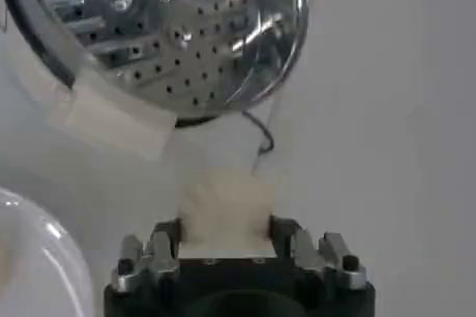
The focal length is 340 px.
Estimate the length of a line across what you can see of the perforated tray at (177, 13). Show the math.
Actual size ≈ 26.0 cm
Edges: (24, 38), (305, 38)
Apparent size = 305 - 24 = 281 px
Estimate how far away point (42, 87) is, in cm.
34.1
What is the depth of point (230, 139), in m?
0.56
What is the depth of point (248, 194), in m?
0.21
